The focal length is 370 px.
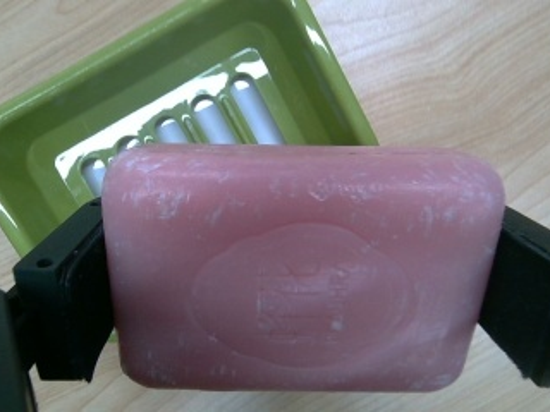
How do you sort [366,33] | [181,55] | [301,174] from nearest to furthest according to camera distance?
[301,174] < [181,55] < [366,33]

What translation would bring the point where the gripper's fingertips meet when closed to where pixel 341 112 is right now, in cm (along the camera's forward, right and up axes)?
(1.7, 2.1, 4.0)

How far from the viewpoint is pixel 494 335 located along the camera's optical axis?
0.265ft

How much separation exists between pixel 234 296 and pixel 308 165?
0.029 m

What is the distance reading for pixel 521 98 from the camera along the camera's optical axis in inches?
6.80

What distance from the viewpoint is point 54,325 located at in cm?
6.4

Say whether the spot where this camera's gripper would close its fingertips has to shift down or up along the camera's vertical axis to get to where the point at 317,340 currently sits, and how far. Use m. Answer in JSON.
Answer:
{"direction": "down", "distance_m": 0.020}

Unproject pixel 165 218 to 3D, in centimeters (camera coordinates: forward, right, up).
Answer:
(6.7, -2.0, -0.2)

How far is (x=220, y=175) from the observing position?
0.067 meters

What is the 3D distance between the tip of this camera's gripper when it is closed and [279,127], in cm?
5.4

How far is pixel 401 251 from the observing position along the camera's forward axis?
0.072 m

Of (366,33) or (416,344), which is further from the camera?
(366,33)

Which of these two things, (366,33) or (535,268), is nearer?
(535,268)

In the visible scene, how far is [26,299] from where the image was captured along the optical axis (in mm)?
63

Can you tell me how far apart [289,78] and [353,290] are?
0.098 metres

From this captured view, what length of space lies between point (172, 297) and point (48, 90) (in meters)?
0.091

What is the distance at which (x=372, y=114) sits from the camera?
16.7 centimetres

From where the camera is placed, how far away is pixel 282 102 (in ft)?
0.492

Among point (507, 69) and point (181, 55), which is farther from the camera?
point (507, 69)

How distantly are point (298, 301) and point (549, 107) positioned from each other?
0.552 feet

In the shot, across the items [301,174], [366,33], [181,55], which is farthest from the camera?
[366,33]

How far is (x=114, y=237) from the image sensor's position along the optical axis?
70 millimetres

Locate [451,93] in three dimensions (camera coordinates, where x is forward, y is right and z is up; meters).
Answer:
(0.169, 0.077, 0.050)

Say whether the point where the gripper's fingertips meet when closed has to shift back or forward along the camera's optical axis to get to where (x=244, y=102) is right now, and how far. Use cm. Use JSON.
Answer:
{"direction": "forward", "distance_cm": 3.4}

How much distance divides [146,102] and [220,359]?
0.106 meters

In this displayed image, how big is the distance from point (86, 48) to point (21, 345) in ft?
0.438

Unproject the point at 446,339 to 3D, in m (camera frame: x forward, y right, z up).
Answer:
(0.080, 0.035, -0.028)
